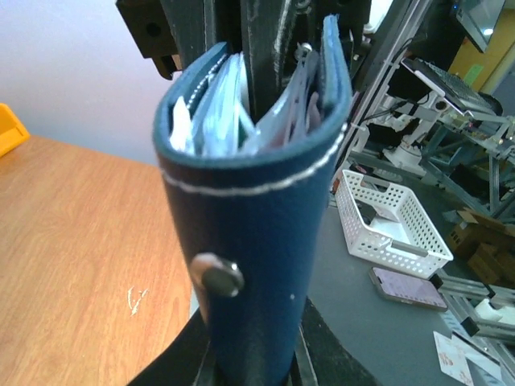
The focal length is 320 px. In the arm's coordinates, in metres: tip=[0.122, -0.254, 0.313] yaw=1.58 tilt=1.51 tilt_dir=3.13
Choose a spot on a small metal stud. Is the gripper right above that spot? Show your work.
Small metal stud: at (221, 277)
Where the gripper would land: below the picture
Gap right in the picture ≈ -0.019 m
Gap up in the picture ≈ -0.033 m, ignoring height (the point only appears above the landing spot because of the viewpoint)
Picture right, in the arm's axes = (cos(yaw), sin(yaw)) = (cos(1.58), sin(1.58)) = (-0.009, 1.000)
Picture up, in the arm's axes = (-sin(yaw), cos(yaw)) = (-1.000, -0.009)
Move = gap right × picture right + gap up × picture up = -0.019 × (-0.009, 1.000) + (-0.033) × (-1.000, -0.009) = (0.033, -0.019) m
Goal = tip + move = (0.122, -0.254) + (0.033, -0.019) = (0.155, -0.273) m
Length of the move = √(0.033² + (-0.019)²) = 0.038 m
Lined up (within 0.02 m)? 0.038 ≥ 0.02, so no
